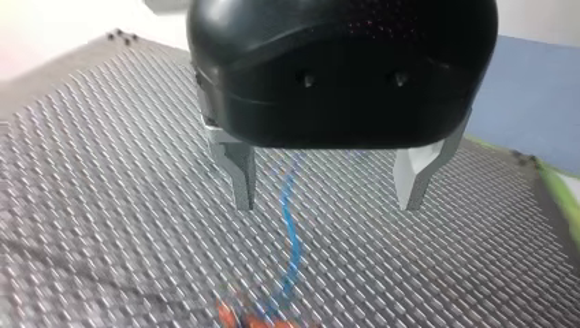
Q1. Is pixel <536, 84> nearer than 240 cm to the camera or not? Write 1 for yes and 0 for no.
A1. 1

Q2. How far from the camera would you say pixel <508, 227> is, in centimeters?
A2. about 56.5 cm

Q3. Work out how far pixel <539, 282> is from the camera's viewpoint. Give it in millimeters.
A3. about 489 mm

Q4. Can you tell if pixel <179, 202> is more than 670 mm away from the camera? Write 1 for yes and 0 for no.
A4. 0

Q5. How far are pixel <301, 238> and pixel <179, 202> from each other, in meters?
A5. about 0.139 m

